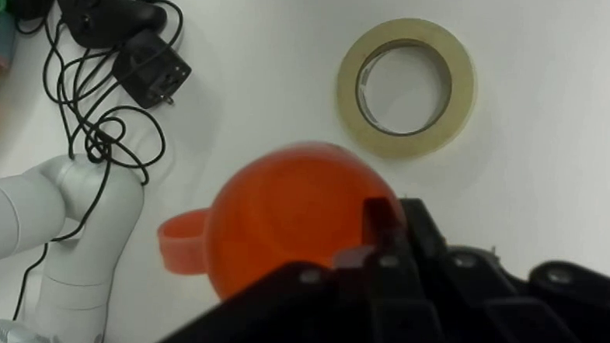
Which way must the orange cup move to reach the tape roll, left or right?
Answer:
right
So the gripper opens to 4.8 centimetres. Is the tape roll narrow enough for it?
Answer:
nope
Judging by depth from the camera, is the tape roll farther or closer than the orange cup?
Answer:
farther
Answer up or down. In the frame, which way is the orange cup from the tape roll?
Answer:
down
